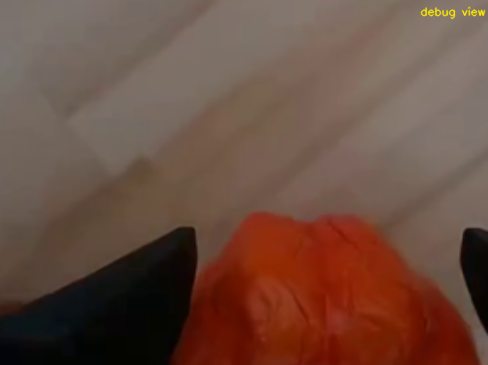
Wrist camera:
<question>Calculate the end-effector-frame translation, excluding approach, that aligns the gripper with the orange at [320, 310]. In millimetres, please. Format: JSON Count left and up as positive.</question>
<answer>{"left_mm": 5, "up_mm": -2}</answer>
